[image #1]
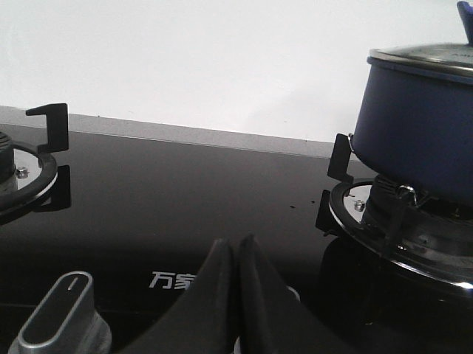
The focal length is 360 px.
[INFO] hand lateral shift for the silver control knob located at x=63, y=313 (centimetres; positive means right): -7.2
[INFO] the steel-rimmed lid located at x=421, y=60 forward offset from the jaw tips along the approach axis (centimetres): 15.9
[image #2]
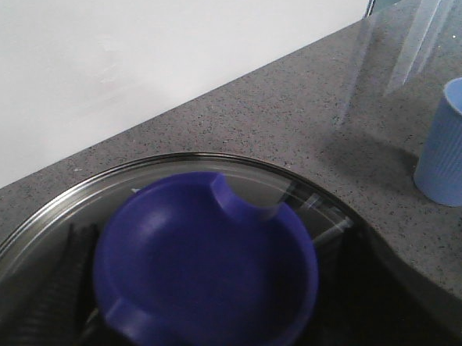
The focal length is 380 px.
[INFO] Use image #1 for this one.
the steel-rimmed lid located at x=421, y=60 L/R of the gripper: right
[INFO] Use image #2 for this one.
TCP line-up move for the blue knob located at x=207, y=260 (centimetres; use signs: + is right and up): -0.4, -0.1
